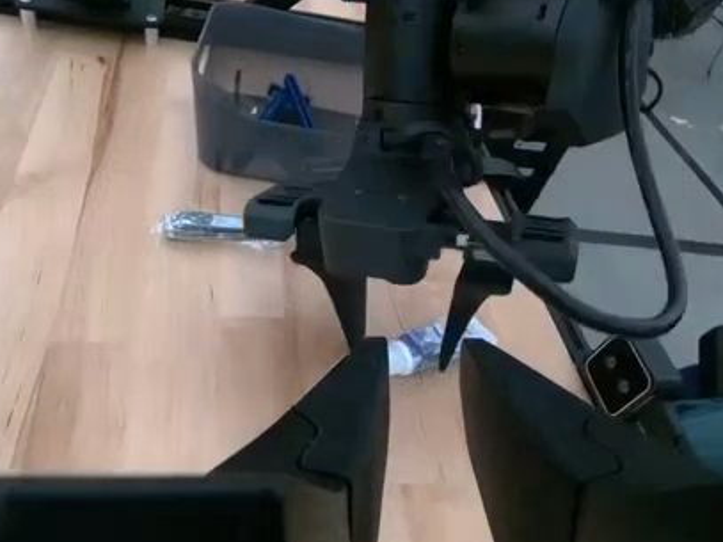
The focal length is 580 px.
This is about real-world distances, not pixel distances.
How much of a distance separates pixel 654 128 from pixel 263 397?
290.7 centimetres

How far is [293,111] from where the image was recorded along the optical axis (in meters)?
0.500

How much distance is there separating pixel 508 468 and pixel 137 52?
56.9 cm

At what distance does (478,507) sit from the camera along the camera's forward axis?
310 millimetres

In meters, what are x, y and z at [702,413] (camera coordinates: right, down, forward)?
(0.209, 0.087, 0.345)

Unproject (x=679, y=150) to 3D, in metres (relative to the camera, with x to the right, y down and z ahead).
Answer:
(1.469, -0.558, 2.604)

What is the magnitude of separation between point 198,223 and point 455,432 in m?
0.217

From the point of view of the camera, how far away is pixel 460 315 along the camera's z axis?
314 mm

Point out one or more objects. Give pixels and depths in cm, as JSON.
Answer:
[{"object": "tube", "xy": [421, 350], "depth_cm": 35.8}]

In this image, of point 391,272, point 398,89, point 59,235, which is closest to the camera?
point 391,272

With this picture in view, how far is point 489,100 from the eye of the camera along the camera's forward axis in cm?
24.5

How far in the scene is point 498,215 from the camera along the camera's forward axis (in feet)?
1.627

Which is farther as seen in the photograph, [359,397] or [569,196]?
[569,196]

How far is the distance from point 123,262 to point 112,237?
0.023m

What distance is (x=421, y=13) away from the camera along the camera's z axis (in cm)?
25.1

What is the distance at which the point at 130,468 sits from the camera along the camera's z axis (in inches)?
11.11

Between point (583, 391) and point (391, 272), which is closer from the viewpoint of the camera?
point (391, 272)

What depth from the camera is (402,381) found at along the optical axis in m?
0.356
